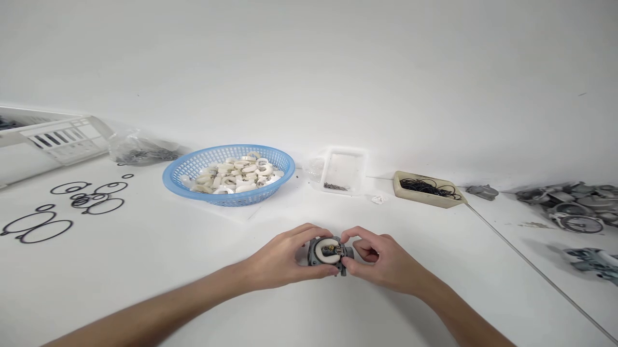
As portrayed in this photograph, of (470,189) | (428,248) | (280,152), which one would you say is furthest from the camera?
(470,189)

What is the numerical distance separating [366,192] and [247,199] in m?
0.34

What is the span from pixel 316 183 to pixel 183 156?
35.9cm

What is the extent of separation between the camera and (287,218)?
1.162ft

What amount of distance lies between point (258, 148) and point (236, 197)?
24.4 centimetres

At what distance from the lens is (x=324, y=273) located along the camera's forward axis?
21.1cm

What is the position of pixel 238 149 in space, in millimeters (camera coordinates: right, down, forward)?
(-232, -95, 476)

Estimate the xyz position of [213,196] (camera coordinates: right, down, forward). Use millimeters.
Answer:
(-184, 59, 285)

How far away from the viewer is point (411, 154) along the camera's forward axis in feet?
3.17

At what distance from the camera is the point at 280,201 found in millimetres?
401

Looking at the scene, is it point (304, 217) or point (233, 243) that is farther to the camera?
point (304, 217)

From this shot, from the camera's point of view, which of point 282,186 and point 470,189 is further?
point 470,189

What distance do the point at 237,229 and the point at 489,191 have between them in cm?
75.9

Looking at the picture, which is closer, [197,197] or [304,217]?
[197,197]

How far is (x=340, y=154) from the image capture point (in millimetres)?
483

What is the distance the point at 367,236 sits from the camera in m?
0.23

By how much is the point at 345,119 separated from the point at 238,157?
0.93 metres

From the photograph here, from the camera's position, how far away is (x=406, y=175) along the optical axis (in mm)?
503

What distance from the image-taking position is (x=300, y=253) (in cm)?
28.6

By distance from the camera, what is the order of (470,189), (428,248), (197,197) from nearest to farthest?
(197,197), (428,248), (470,189)

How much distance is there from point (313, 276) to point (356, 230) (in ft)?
0.33

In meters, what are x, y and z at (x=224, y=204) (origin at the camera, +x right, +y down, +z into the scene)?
(-0.192, 0.091, 0.334)

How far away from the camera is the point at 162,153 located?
0.49 m
